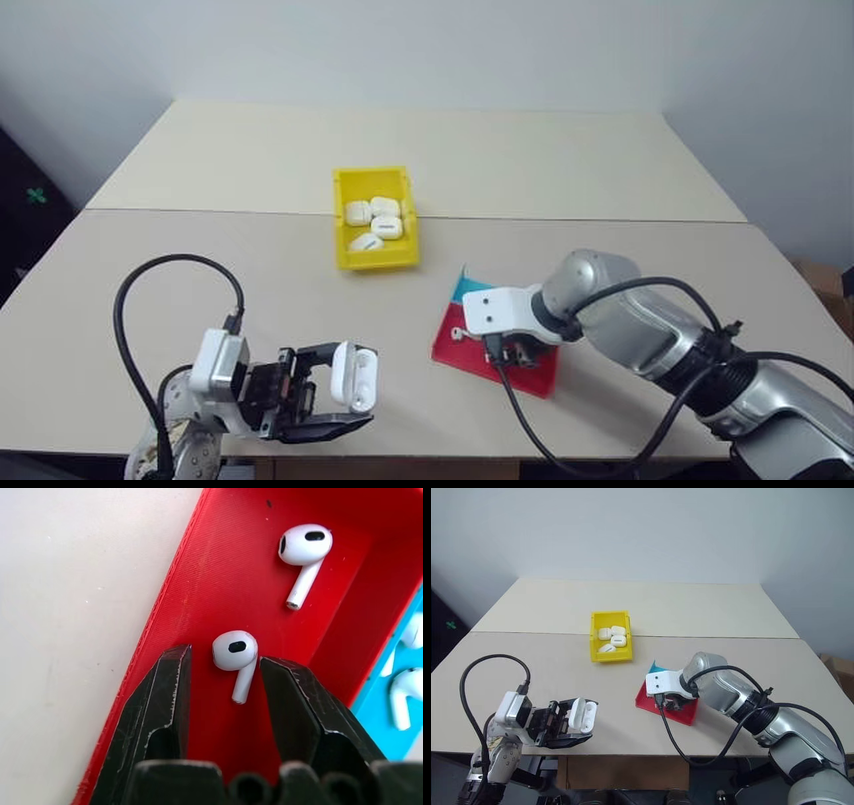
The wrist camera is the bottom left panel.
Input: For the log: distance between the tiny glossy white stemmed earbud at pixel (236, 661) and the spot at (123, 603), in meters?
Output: Best guess: 0.05 m.
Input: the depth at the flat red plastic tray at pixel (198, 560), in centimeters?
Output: The depth is 10 cm.
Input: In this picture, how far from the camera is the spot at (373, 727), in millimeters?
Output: It's about 121 mm away.
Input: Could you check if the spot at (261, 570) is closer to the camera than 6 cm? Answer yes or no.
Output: no
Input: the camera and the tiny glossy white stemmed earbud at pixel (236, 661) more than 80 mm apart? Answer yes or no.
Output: yes
